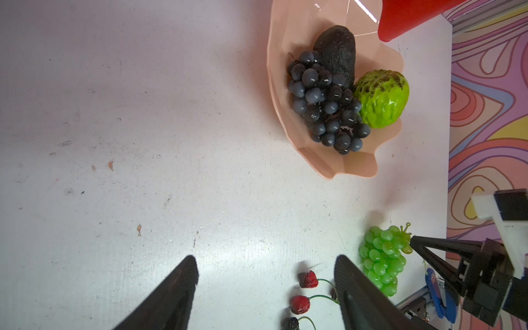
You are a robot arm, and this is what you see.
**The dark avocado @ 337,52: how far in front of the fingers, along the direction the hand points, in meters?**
Approx. 0.207 m.

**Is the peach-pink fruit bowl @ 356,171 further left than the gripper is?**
No.

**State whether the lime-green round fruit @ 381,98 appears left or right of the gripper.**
Right.

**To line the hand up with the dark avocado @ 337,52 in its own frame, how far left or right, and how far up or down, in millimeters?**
Right by 95 mm and up by 99 mm.

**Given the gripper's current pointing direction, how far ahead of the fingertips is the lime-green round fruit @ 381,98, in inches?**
Approx. 7.2 in.

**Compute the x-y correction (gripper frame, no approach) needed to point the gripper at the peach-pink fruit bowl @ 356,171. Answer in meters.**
Right by 0.130 m and down by 0.038 m.

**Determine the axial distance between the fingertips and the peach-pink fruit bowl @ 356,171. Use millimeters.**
Approx. 162 mm.

